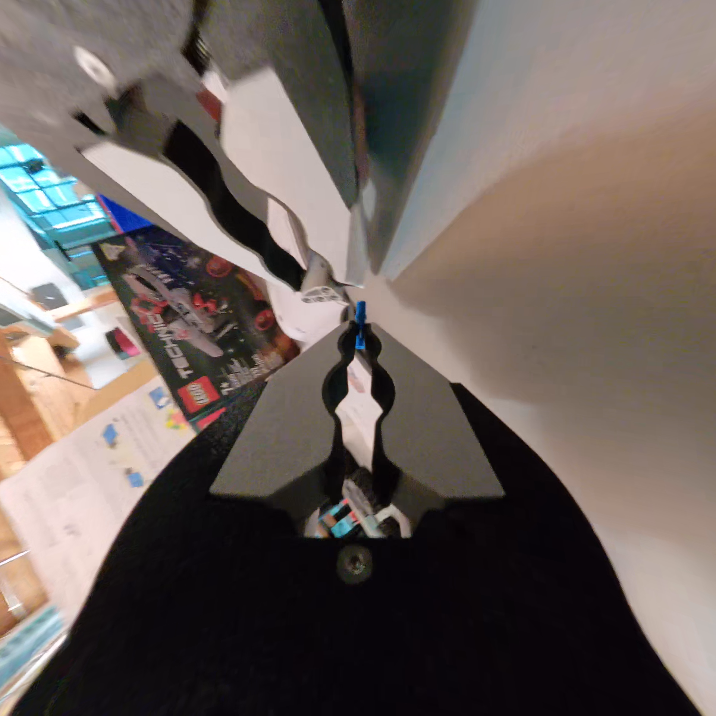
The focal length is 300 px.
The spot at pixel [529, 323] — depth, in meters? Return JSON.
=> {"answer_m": 0.100}
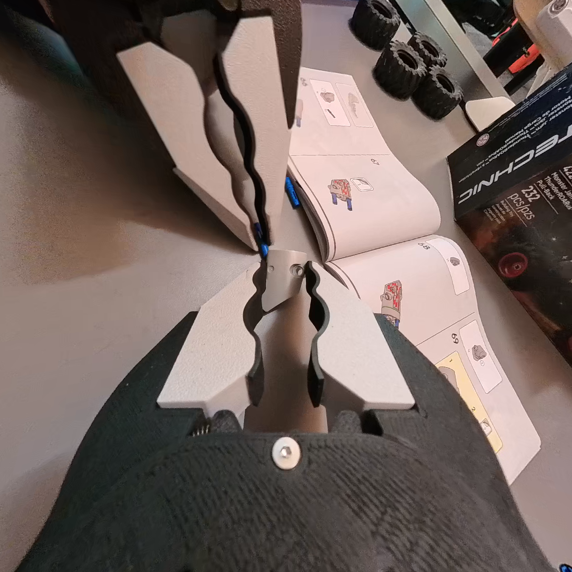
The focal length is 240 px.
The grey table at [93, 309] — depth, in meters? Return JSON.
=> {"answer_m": 0.119}
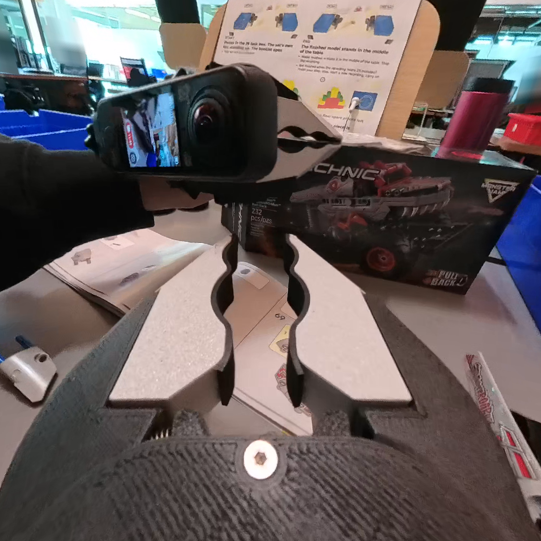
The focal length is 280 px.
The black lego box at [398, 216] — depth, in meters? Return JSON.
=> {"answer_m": 0.299}
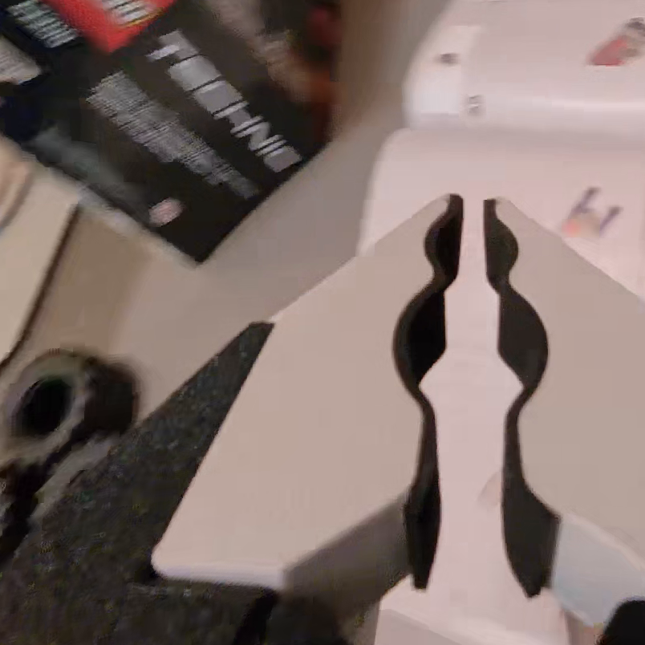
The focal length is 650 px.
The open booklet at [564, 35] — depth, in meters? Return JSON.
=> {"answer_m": 0.261}
